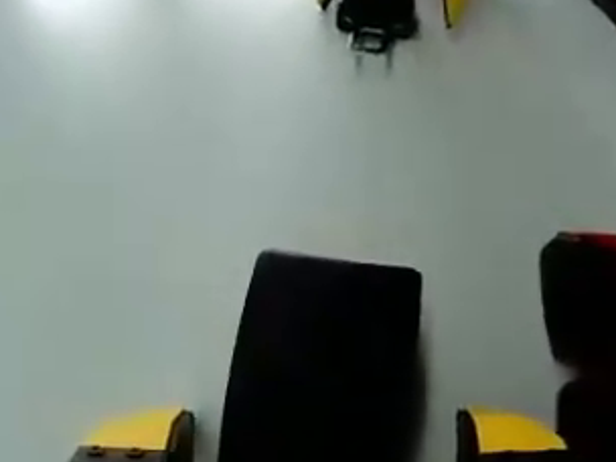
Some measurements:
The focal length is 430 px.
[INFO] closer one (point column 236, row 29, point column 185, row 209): point column 185, row 209
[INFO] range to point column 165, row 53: 0.249 m
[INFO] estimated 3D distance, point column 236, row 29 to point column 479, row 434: 0.267 m
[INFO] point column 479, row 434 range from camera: 0.090 m
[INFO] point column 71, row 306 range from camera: 0.151 m
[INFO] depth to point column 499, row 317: 0.142 m
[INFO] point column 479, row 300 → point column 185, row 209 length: 0.123 m
